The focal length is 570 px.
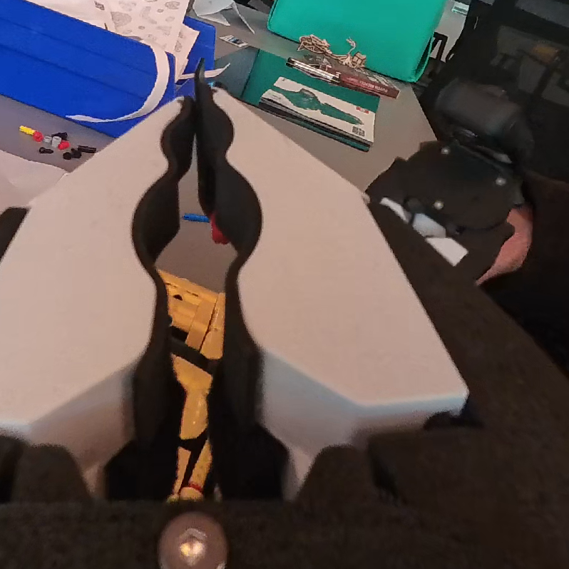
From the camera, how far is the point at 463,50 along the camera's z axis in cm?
139.2

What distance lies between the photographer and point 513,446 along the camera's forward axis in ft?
0.23

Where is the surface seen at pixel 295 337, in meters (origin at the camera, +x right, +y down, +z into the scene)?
(0.001, 0.005, 0.078)

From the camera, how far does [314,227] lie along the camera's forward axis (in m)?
0.09

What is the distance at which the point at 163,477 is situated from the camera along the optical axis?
9.06 inches

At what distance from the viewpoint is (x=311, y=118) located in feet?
2.69

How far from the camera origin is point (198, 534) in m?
0.06

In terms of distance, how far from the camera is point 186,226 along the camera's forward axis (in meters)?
0.45

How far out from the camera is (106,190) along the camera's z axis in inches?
3.70

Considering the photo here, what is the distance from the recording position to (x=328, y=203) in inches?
3.84

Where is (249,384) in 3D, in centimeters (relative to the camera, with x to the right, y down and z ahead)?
(-0.5, 1.1, 8.0)

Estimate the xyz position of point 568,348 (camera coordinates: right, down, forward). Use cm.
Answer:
(21.1, 3.6, 50.0)
